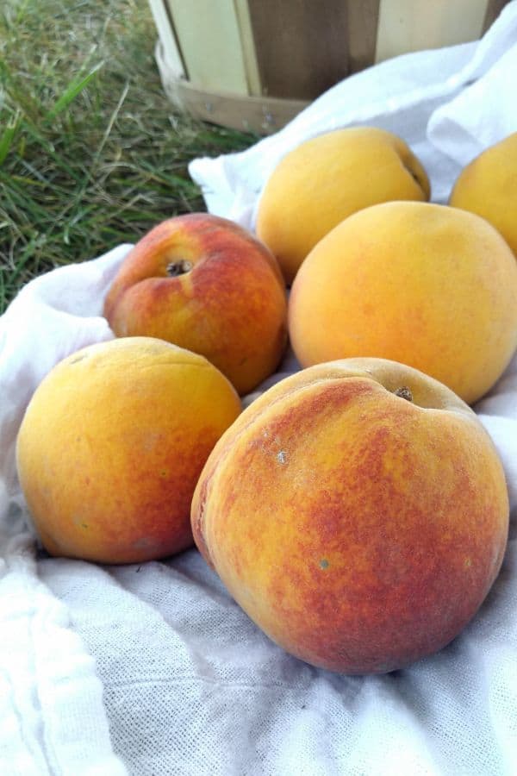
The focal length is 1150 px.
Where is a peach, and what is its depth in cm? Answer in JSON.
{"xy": [355, 514], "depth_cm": 28.0}
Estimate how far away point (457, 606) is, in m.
0.287
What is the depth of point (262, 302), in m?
0.361
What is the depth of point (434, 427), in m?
0.286
